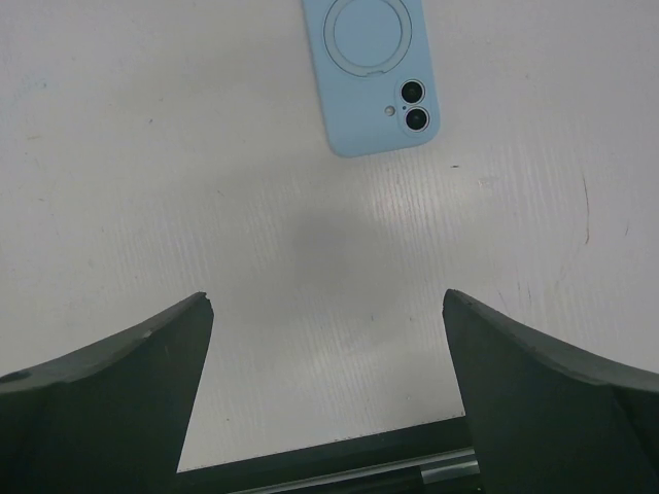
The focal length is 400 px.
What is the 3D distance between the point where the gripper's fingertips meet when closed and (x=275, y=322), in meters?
0.149

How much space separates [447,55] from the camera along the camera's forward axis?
265 mm

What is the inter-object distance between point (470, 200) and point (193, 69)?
0.209 m

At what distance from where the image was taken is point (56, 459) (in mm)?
66

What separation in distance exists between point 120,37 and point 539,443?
321 millimetres

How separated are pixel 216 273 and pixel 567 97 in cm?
26.8

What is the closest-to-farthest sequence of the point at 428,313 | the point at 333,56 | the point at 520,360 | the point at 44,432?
1. the point at 44,432
2. the point at 520,360
3. the point at 333,56
4. the point at 428,313

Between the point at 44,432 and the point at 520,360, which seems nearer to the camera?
the point at 44,432

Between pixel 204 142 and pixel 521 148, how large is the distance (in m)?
0.217

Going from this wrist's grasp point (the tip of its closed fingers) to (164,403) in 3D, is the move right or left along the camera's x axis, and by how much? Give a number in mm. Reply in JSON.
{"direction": "left", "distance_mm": 43}

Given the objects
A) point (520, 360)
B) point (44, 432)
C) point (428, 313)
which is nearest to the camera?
point (44, 432)

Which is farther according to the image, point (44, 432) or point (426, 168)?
point (426, 168)

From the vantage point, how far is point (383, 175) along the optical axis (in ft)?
0.904

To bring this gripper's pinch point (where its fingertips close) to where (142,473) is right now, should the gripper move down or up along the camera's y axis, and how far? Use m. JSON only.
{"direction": "down", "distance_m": 0.036}

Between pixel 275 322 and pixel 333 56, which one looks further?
pixel 275 322

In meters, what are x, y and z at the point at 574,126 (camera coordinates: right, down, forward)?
(0.164, -0.085, 0.269)

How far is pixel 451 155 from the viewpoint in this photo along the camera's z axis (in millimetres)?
273

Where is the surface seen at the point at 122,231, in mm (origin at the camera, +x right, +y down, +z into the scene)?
(-148, -15, 284)

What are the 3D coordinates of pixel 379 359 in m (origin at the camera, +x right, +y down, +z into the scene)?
(0.035, 0.078, 0.291)

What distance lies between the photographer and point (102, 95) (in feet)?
0.897

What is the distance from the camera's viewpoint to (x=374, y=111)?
0.268m

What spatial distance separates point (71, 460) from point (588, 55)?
33.4cm

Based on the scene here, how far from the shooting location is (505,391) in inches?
3.82

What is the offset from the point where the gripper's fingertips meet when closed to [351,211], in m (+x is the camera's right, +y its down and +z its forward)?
(0.016, -0.046, 0.129)

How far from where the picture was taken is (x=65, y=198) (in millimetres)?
282

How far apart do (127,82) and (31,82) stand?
0.219 ft

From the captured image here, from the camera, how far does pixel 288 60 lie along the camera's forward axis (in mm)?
268
